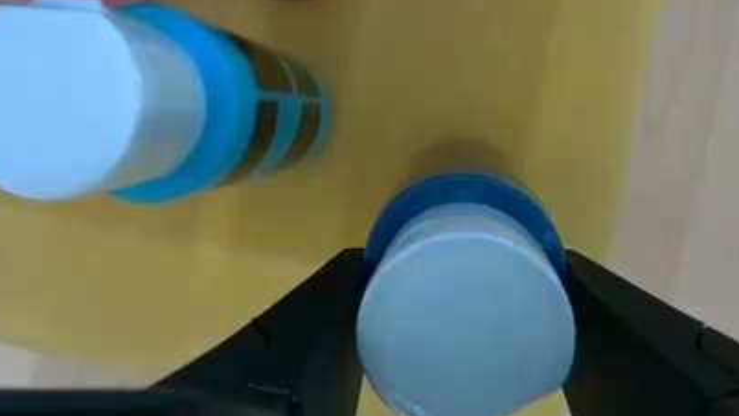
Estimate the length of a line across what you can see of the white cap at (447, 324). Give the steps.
Physical size: about 2.7 cm
Endpoints: (364, 371), (551, 267)
Apparent size = sqrt((551 - 364)^2 + (371 - 267)^2) = 214 px
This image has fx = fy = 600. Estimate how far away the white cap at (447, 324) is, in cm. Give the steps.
Depth = focal length * physical size / apparent size = 600 * 2.7 / 214 = 7.6 cm
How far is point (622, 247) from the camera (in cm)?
16.7
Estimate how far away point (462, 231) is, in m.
0.07
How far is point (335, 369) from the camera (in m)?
0.07
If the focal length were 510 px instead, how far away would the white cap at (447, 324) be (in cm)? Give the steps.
Depth = focal length * physical size / apparent size = 510 * 2.7 / 214 = 6.4 cm
